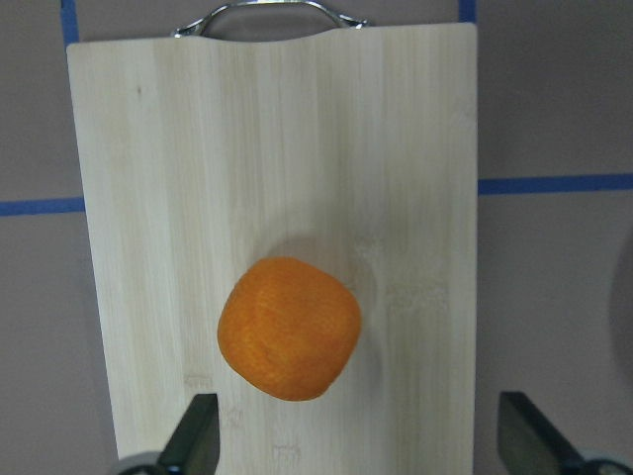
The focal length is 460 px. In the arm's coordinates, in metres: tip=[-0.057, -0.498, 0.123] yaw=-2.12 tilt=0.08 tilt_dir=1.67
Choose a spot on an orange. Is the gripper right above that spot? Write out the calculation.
Orange: at (289, 327)
Spot straight below the gripper: (353, 329)
Offset right in the picture ≈ -0.031 m
Offset up in the picture ≈ 0.007 m
Picture right, in the arm's axes = (cos(yaw), sin(yaw)) = (cos(-2.12), sin(-2.12)) = (-0.522, -0.853)
Picture up, in the arm's axes = (-sin(yaw), cos(yaw)) = (0.853, -0.522)
Move = offset right · picture right + offset up · picture up = -0.031 · (-0.522, -0.853) + 0.007 · (0.853, -0.522) = (0.022, 0.023) m
Goal = tip + move = (-0.057, -0.498) + (0.022, 0.023) = (-0.035, -0.475) m
Length of the move = √(0.022² + 0.023²) = 0.032 m
Lined up (within 0.02 m)? 0.032 ≥ 0.02, so no
